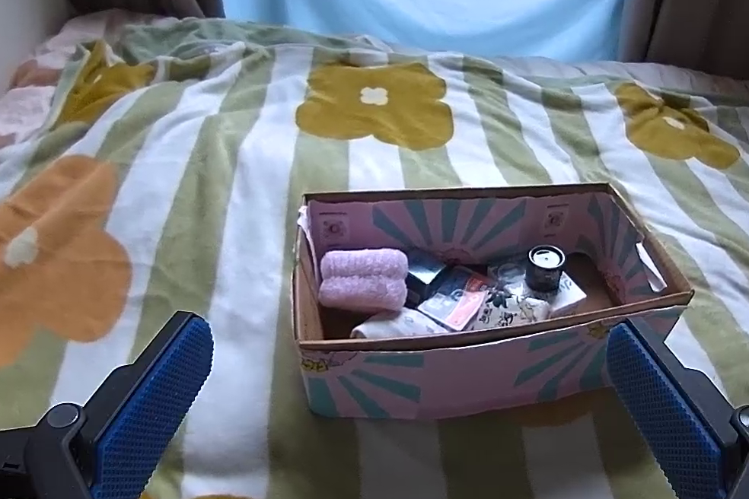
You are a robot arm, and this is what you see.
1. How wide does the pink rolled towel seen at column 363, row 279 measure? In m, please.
Approx. 0.074 m
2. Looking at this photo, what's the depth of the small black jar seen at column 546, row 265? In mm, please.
Approx. 420 mm
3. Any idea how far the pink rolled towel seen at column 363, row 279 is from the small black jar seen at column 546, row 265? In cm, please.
Approx. 16.8 cm
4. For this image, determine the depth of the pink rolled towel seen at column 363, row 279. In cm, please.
Approx. 39.3 cm
